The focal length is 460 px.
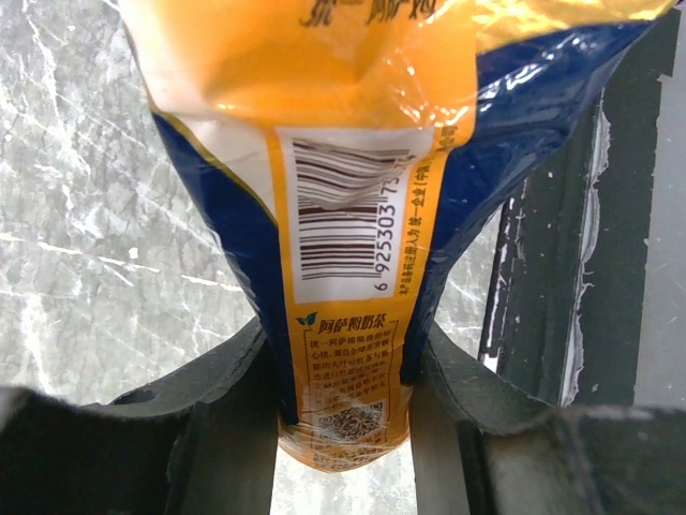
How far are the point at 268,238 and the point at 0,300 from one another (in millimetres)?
336

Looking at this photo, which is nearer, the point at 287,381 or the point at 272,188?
the point at 272,188

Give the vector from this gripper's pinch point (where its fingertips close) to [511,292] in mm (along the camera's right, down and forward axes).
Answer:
(124, 8, 191)

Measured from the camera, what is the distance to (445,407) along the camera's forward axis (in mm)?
73

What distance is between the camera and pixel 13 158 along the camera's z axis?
337 mm

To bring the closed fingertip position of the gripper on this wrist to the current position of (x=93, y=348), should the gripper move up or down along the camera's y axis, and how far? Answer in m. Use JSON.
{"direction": "down", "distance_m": 0.043}

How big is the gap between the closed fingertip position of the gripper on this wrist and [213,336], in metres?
0.201

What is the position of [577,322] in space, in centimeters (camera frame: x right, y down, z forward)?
(17.5, 4.9, 33.5)

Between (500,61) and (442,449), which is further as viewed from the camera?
(442,449)

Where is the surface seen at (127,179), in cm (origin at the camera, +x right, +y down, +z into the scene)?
(-15.4, -5.6, 33.9)

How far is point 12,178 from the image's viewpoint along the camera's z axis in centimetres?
33.5

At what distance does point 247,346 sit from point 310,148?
0.062 m

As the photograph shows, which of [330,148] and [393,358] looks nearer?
[330,148]

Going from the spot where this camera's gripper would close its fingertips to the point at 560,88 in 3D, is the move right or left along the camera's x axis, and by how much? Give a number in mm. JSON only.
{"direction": "right", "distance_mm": 25}

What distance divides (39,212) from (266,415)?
303 millimetres

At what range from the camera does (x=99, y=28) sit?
35.7cm

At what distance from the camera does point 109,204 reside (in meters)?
0.335

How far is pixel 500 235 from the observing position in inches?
13.69

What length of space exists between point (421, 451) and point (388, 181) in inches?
2.64

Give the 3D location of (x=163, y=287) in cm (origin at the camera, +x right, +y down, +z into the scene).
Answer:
(-12.4, 2.0, 32.8)

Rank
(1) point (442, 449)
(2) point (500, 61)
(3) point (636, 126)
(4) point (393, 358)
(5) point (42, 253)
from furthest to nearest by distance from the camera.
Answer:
(3) point (636, 126) > (5) point (42, 253) > (4) point (393, 358) > (1) point (442, 449) > (2) point (500, 61)

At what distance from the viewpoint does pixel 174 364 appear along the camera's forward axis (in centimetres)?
32.0

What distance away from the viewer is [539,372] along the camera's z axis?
12.99 inches

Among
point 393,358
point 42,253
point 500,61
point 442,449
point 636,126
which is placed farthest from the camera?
point 636,126

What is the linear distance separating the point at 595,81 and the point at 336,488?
313 millimetres

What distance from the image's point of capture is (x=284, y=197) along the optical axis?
6.3cm

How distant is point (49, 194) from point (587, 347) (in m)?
0.403
